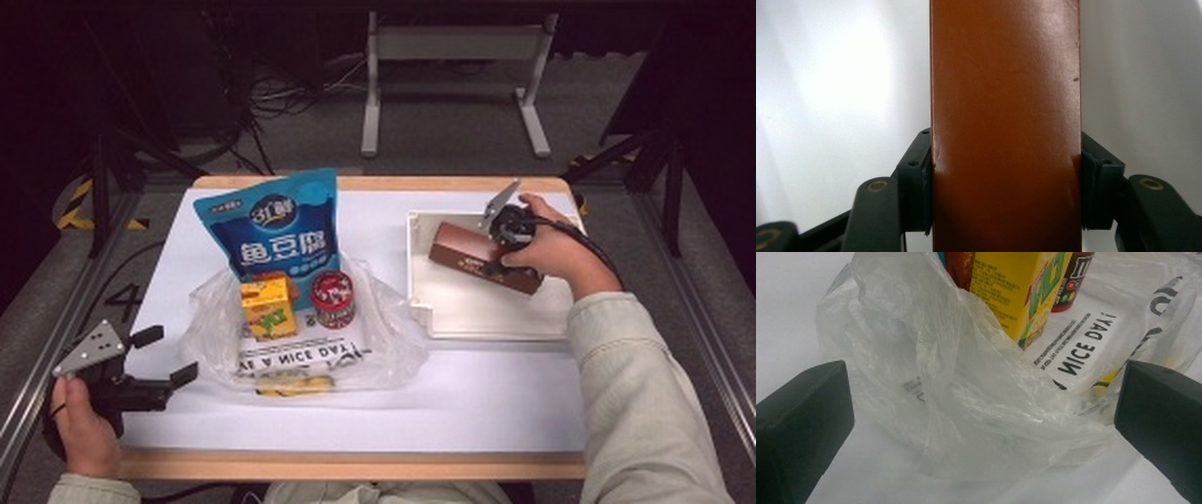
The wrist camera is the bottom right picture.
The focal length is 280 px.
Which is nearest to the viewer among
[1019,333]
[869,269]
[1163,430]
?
[1163,430]

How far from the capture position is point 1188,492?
0.07 metres

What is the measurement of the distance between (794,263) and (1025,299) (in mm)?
259

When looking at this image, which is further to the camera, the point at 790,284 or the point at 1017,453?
the point at 790,284

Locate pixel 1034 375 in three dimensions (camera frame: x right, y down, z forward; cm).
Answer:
(2.9, -0.1, 15.3)

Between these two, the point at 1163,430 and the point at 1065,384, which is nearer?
the point at 1163,430

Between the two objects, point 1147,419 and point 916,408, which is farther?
point 916,408

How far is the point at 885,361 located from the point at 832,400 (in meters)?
0.10

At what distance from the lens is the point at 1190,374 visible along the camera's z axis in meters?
0.25

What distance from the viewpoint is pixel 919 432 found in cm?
16.1

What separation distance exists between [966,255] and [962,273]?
0.01m

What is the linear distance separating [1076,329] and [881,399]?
7.40 inches

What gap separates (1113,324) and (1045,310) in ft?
0.33

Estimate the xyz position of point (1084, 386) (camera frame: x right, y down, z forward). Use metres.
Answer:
(0.078, 0.006, 0.215)

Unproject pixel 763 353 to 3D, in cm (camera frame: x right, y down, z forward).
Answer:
(-15.1, -1.7, 18.9)

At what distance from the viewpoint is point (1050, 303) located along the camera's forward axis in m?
0.23

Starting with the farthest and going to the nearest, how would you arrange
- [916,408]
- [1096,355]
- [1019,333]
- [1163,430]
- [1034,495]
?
[1096,355]
[1019,333]
[916,408]
[1034,495]
[1163,430]

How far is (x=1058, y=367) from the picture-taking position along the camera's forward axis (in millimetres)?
226

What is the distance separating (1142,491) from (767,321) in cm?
28.5

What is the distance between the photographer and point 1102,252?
324 mm

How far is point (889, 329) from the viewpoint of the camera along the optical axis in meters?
0.17

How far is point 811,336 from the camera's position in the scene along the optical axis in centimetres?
20.9

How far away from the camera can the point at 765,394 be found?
0.17m
